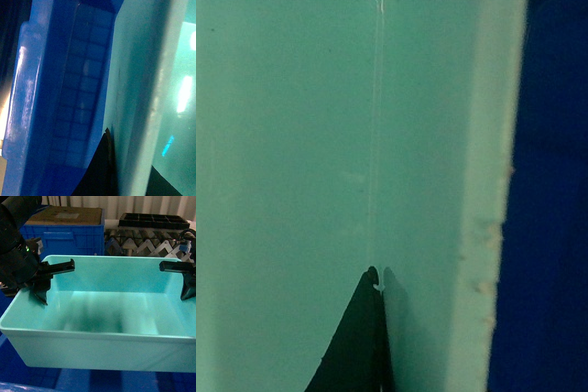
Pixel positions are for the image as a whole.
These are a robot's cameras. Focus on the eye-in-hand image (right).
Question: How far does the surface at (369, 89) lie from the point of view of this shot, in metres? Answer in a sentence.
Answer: The camera is separated from the surface at (369, 89) by 0.133 m.

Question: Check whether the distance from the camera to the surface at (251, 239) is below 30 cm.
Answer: Yep.

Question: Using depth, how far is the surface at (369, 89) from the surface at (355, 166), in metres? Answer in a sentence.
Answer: Between the surface at (369, 89) and the surface at (355, 166), the distance is 0.024 m.

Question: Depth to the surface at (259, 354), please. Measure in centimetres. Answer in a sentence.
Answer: From the viewpoint of this photo, the surface at (259, 354) is 14.9 cm away.

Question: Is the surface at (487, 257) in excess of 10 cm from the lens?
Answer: Nope.

